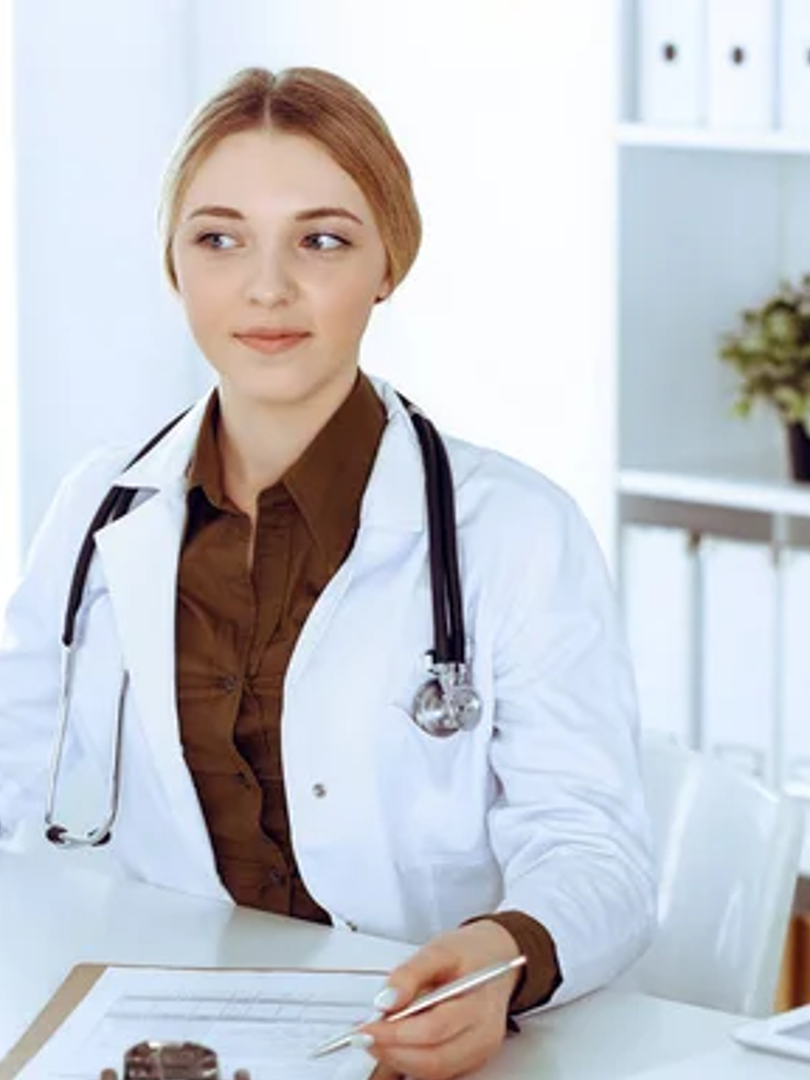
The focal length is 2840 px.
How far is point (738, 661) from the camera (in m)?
3.330
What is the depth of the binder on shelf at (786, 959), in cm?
342.0
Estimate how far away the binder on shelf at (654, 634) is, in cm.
339.3
